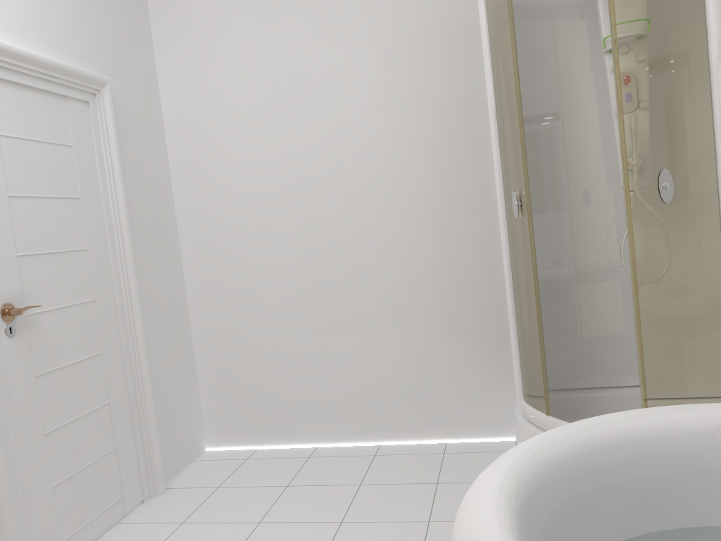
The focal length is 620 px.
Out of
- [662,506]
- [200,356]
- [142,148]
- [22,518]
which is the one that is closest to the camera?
[662,506]

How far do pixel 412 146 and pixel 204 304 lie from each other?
53.5 inches

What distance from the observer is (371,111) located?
3015mm

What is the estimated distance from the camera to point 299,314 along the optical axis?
10.5ft

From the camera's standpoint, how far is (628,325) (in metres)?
2.83

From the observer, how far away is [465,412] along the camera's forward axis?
3053 millimetres

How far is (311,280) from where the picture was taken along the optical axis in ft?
10.4

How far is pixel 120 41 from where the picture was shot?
9.62ft

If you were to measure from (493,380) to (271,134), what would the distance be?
64.3 inches

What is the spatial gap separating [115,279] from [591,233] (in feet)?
6.95

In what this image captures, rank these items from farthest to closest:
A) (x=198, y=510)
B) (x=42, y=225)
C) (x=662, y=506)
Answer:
1. (x=198, y=510)
2. (x=42, y=225)
3. (x=662, y=506)

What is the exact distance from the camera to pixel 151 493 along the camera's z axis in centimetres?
279

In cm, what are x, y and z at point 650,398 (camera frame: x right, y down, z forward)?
(95, 42, 204)

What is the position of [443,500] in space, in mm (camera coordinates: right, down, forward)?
(325, 903, 2454)

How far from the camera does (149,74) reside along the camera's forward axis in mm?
3159

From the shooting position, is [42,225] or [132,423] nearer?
[42,225]

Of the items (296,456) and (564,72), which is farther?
(296,456)

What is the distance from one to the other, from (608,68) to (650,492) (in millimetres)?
1907

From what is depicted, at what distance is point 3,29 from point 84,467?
1641mm

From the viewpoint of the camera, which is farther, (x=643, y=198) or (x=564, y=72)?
(x=564, y=72)

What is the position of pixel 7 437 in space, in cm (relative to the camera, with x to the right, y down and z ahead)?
(-115, 54, 203)

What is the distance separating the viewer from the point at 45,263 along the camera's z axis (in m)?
2.31

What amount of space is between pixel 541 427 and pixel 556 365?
21.7 inches
